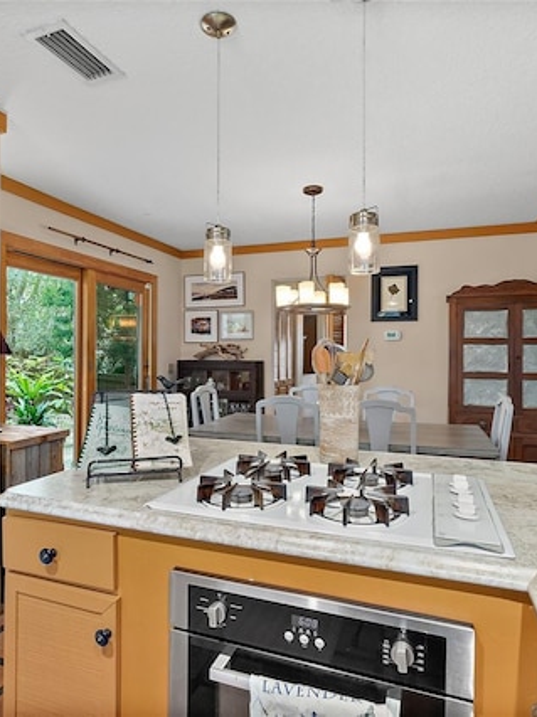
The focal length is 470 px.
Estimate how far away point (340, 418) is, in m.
1.402
